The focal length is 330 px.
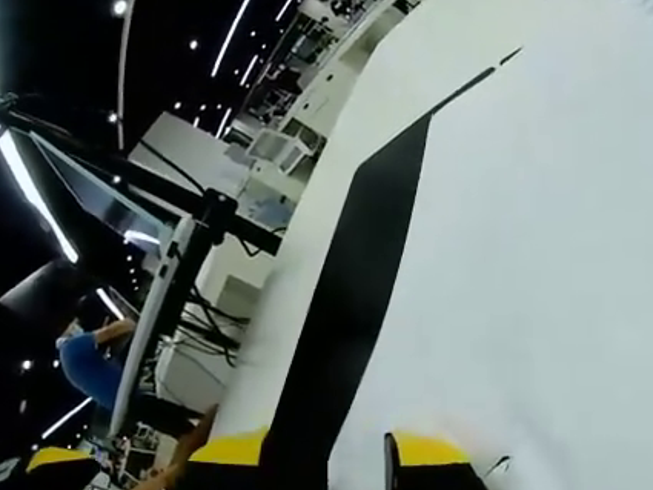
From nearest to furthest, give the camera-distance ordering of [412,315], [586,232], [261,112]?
[586,232]
[412,315]
[261,112]

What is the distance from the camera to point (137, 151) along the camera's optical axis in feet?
13.117

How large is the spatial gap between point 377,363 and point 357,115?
17.09 inches

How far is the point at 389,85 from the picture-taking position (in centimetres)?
42.6

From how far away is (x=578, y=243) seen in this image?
0.084 m

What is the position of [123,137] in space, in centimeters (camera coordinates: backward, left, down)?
(-374.9, 278.9, -162.4)

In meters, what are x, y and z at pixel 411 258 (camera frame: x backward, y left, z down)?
(-0.172, -0.046, 0.007)

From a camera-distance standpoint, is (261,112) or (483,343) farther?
(261,112)

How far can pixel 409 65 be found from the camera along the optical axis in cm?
40.2

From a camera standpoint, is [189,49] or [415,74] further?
[189,49]

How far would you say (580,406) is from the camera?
5.8 cm

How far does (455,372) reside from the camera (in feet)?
0.345

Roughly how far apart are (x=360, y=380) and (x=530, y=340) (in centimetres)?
9.3

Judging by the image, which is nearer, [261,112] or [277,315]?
[277,315]

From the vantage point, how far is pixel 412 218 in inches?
7.59

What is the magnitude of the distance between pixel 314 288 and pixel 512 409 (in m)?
0.210

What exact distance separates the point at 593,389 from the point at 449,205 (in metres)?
0.123

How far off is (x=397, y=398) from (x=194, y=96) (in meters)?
5.853

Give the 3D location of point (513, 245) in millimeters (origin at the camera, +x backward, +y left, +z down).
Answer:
(-112, -73, -2)

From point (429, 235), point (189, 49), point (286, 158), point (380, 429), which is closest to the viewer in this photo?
point (380, 429)

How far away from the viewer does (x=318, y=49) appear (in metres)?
4.624

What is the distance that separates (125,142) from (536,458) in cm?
511.7

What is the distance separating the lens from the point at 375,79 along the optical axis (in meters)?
0.543
